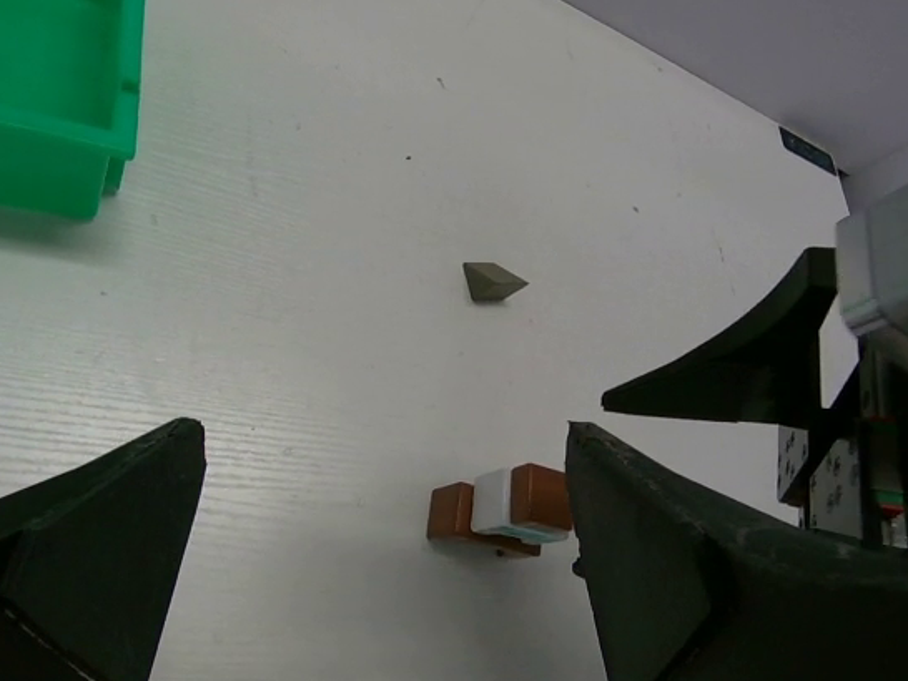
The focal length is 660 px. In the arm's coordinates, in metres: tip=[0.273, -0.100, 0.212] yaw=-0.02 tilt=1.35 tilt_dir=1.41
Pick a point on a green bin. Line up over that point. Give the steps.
Green bin: at (12, 52)
Where the gripper would land: (179, 547)
Gap right in the image: about -0.126 m
Gap up in the image: about 0.246 m
Image right, in the arm's axes = (cos(yaw), sin(yaw)) = (cos(-0.02), sin(-0.02)) = (1.000, -0.020)
Image up, in the arm's axes = (-sin(yaw), cos(yaw)) = (0.020, 1.000)
Move = gap right * image right + gap up * image up = -0.126 * (1.000, -0.020) + 0.246 * (0.020, 1.000) = (-0.121, 0.249) m
New position = tip + move = (0.273, -0.100) + (-0.121, 0.249) = (0.152, 0.149) m
Length of the move = sqrt((-0.121)^2 + 0.249^2) = 0.277 m
Already lined up (within 0.02 m)? 0.277 >= 0.02, so no
